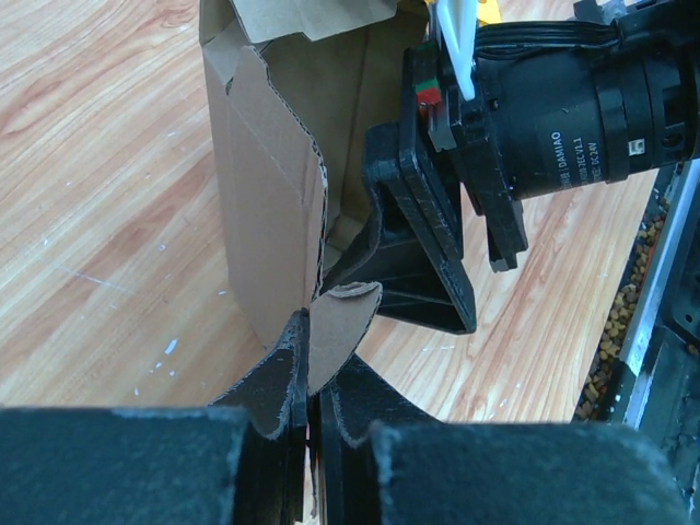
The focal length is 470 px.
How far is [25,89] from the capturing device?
256 mm

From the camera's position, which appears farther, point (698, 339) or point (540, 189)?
point (698, 339)

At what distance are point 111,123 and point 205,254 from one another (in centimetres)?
9.8

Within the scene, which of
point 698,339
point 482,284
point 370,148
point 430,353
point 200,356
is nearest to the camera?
point 370,148

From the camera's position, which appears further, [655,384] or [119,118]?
[655,384]

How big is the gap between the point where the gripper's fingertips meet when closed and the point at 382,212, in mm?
41

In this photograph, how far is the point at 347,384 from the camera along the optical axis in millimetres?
90

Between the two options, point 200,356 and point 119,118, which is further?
point 119,118

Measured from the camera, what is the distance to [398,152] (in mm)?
137

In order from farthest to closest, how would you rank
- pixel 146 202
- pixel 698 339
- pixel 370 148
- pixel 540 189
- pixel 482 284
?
pixel 698 339 → pixel 482 284 → pixel 146 202 → pixel 540 189 → pixel 370 148

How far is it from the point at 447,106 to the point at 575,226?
257mm

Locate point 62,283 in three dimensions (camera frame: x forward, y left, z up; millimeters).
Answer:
(224, 142, -11)

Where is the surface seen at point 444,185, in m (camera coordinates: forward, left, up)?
(0.155, -0.030, 0.025)

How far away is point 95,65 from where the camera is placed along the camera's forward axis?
277mm

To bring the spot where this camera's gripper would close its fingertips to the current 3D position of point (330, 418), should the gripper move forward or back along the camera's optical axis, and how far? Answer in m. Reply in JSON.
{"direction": "back", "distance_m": 0.076}

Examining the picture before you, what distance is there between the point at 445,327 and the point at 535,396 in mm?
119

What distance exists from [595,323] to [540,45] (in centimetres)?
22.8

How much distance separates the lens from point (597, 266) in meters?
0.353

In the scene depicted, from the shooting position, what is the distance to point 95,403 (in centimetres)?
20.9

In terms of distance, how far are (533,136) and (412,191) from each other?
55 mm

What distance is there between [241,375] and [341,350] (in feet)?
0.505

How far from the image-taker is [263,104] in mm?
135

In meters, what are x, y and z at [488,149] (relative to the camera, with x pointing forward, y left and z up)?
(0.152, -0.043, 0.036)

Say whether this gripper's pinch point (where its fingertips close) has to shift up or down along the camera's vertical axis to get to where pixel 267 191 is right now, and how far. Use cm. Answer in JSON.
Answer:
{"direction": "up", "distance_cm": 4.1}

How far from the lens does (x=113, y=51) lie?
0.285 metres

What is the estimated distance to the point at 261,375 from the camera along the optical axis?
93mm

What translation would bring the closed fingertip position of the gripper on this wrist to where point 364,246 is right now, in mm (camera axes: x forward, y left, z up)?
(34, -17, 25)
